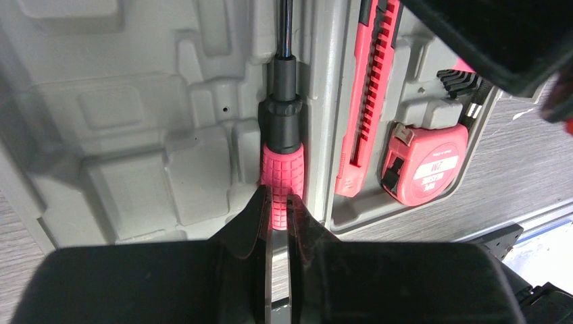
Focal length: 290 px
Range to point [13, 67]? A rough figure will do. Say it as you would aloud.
Ten centimetres
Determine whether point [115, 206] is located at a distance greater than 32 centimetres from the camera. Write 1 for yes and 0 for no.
0
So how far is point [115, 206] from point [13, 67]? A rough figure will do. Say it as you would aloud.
Six centimetres
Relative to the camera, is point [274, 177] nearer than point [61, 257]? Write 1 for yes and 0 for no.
0
